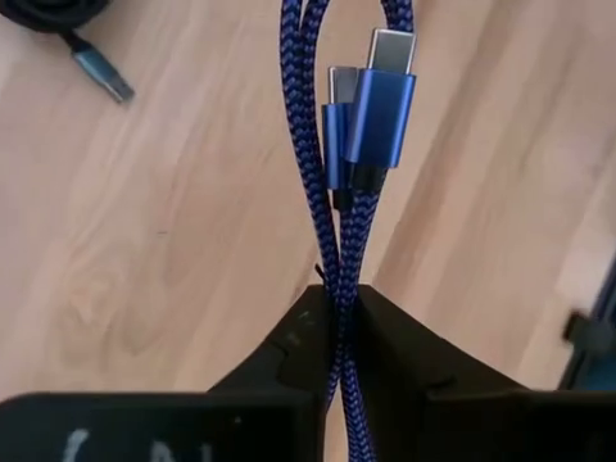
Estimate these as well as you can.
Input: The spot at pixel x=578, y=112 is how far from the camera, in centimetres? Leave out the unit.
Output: 30.9
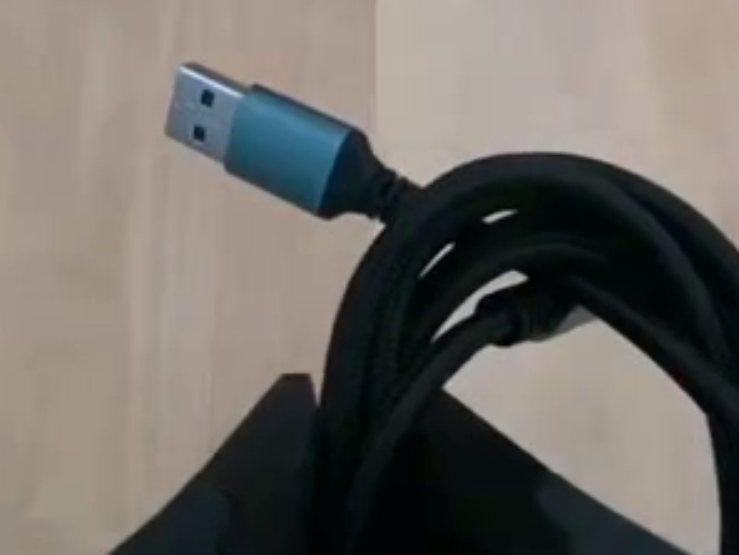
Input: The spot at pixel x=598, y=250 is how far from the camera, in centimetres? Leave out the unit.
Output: 10.1
